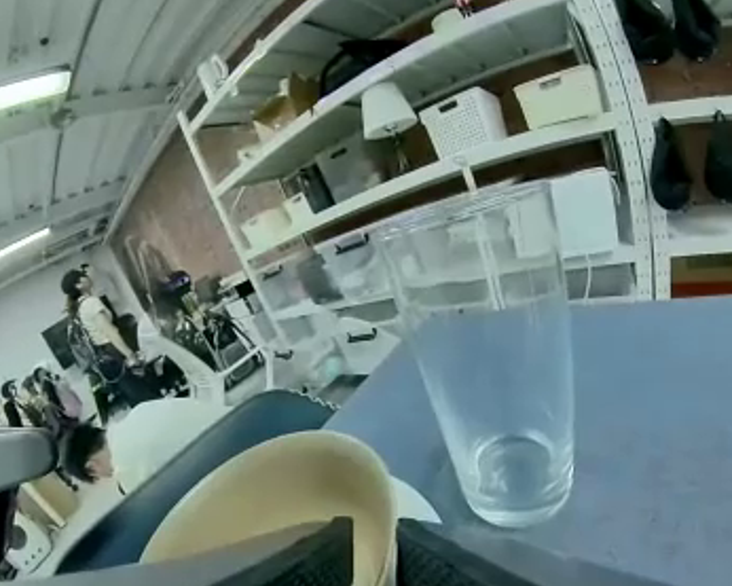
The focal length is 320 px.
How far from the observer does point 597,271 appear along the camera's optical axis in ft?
3.254

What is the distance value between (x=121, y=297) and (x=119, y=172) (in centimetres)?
231.1

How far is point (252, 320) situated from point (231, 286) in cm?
42.2

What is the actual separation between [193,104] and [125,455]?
307.4 cm

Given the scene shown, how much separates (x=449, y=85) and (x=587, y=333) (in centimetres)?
172.2

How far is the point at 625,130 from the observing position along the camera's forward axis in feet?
2.566

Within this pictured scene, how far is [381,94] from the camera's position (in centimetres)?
118.9

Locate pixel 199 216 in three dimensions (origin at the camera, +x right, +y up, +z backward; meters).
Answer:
(-1.763, 0.866, -3.271)

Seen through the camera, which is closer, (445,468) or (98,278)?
(445,468)

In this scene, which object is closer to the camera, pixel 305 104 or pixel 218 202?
pixel 305 104

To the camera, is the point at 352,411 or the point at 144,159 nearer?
the point at 352,411

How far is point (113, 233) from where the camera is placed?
4.667m

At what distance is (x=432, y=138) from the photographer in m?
1.237

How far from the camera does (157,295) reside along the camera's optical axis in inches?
66.46

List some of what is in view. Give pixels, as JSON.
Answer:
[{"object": "glass", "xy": [498, 371]}]

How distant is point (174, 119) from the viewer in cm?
274.4

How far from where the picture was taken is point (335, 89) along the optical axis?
1.265 metres

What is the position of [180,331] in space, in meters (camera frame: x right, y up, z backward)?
(-0.929, -0.161, -1.473)
